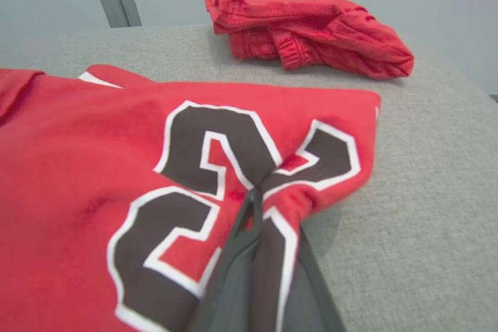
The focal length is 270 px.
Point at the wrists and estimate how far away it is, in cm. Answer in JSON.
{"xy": [304, 29], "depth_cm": 20.0}
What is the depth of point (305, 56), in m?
0.210
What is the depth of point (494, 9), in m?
0.594
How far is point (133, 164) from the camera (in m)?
0.111
